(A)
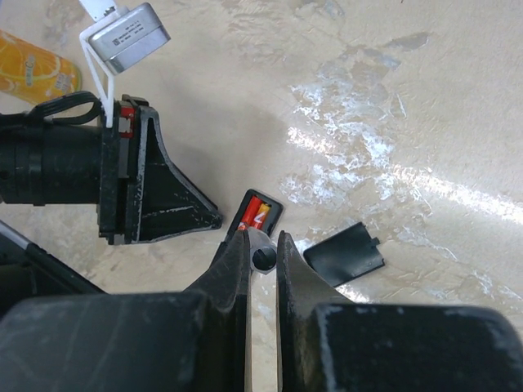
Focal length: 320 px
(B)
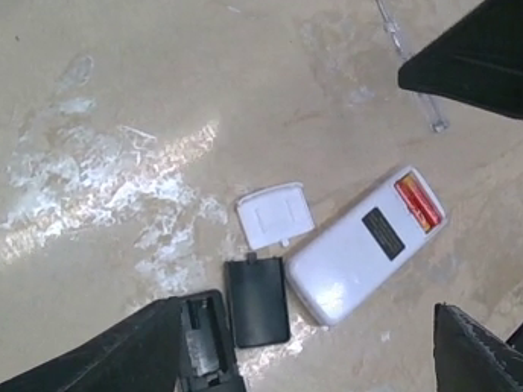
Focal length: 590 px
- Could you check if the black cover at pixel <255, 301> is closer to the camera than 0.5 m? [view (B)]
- Yes.
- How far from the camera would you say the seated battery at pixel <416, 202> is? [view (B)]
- 0.429 m.
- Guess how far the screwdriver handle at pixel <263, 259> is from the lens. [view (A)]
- About 0.127 m from the camera.
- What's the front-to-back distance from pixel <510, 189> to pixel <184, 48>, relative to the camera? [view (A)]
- Pixel <184, 48> is farther by 0.111 m.
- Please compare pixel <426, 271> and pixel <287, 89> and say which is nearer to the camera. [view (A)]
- pixel <426, 271>
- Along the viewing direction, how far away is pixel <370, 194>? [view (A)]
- 0.261 m from the camera.
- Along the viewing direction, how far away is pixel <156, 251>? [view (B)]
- 0.372 m from the camera.
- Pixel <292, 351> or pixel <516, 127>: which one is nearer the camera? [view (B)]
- Closer: pixel <292, 351>
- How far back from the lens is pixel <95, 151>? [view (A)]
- 0.210 m, roughly.
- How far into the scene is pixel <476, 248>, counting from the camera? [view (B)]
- Pixel <476, 248> sits about 0.457 m away.
